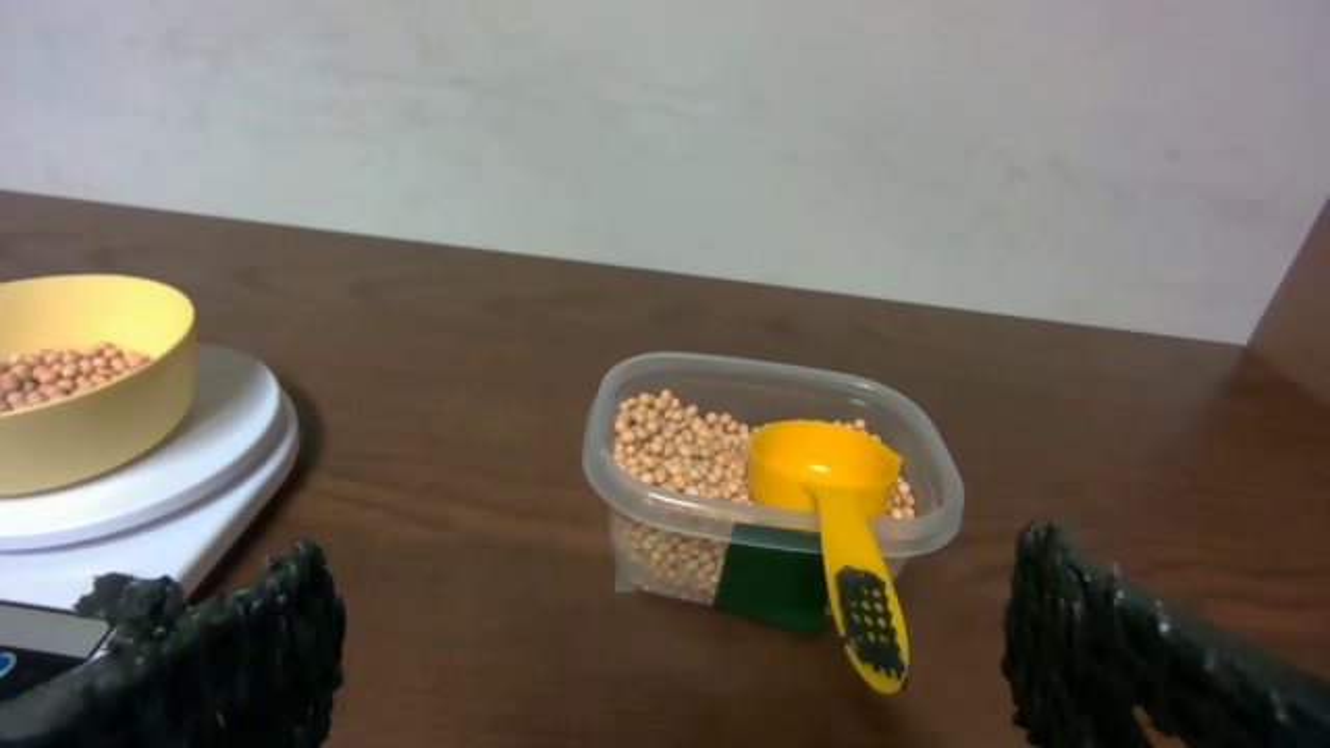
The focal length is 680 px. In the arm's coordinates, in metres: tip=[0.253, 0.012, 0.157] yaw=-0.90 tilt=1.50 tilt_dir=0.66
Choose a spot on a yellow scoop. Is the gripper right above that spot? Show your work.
Yellow scoop: at (823, 468)
Where the gripper would land: below the image
Offset right in the image ≈ 0.081 m
Offset up in the image ≈ 0.173 m
Image right, in the arm's axes = (cos(yaw), sin(yaw)) = (cos(-0.90), sin(-0.90)) = (0.622, -0.783)
Image up, in the arm's axes = (-sin(yaw), cos(yaw)) = (0.783, 0.622)
Move = offset right * image right + offset up * image up = 0.081 * (0.622, -0.783) + 0.173 * (0.783, 0.622) = (0.186, 0.044) m
Target = tip + move = (0.253, 0.012) + (0.186, 0.044) = (0.439, 0.056) m
Distance to move = sqrt(0.186^2 + 0.044^2) = 0.191 m
Lined up (within 0.02 m)? 0.191 >= 0.02, so no
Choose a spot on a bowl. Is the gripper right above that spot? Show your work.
Bowl: at (71, 437)
Where the gripper would land: below the image
Offset right in the image ≈ -0.210 m
Offset up in the image ≈ 0.137 m
Image right, in the arm's axes = (cos(yaw), sin(yaw)) = (cos(-0.90), sin(-0.90)) = (0.622, -0.783)
Image up, in the arm's axes = (-sin(yaw), cos(yaw)) = (0.783, 0.622)
Move = offset right * image right + offset up * image up = -0.210 * (0.622, -0.783) + 0.137 * (0.783, 0.622) = (-0.023, 0.250) m
Target = tip + move = (0.253, 0.012) + (-0.023, 0.250) = (0.230, 0.262) m
Distance to move = sqrt((-0.023)^2 + 0.250^2) = 0.251 m
Lined up (within 0.02 m)? 0.251 >= 0.02, so no
